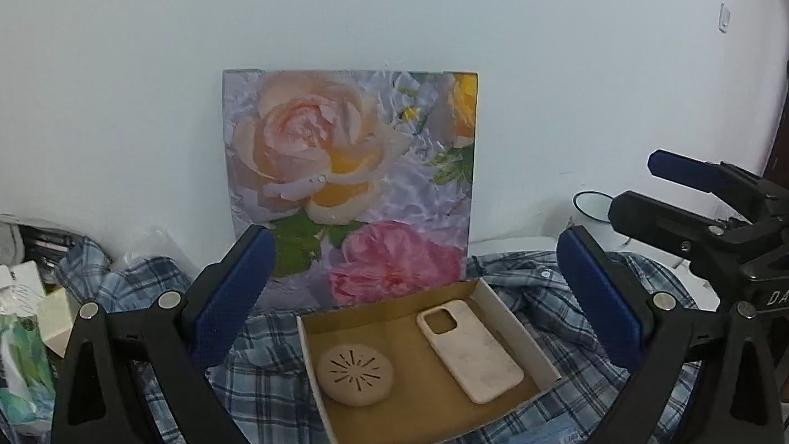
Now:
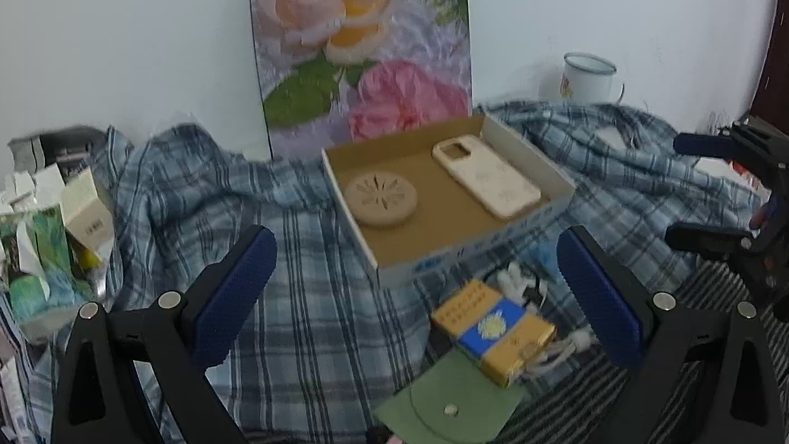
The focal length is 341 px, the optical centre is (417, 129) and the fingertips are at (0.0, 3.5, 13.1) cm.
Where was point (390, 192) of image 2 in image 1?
[365, 370]
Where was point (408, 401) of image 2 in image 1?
out of view
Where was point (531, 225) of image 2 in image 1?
[508, 409]
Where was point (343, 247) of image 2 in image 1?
[314, 419]
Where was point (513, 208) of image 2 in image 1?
[493, 393]
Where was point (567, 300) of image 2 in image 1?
out of view
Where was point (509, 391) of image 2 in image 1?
out of view
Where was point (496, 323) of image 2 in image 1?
out of view
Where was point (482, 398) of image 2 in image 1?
out of view
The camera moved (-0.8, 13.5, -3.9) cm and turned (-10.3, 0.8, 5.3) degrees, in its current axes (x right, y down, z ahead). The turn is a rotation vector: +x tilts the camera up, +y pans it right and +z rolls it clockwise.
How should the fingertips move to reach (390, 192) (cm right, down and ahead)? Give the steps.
Match in image 1: (365, 370)
Lens distortion: too large to triangulate
Depth by eye ≈ 37.0 cm
Right of the camera = (x - centre x) × depth / focal length = (390 - 417) × 37.0 / 341 = -2.9 cm
Down from the camera = (y - centre y) × depth / focal length = (192 - 129) × 37.0 / 341 = 6.8 cm
From the fingertips = (right, down, depth) - fingertips = (-2.9, 6.8, 37.0) - (0.0, 3.5, 13.1) = (-2.9, 3.3, 23.9) cm
Would closing now pinch that exact spot? no
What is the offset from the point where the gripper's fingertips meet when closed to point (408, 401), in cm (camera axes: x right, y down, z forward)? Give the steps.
Match in image 1: out of view, so can't triangulate
Depth by eye ≈ 17.2 cm
Right of the camera ≈ -0.6 cm
Down from the camera ≈ 17.9 cm
From the fingertips = (right, down, depth) - fingertips = (-0.6, 17.9, 17.2) - (0.0, 3.5, 13.1) = (-0.6, 14.4, 4.1) cm
Would closing now pinch that exact spot? no
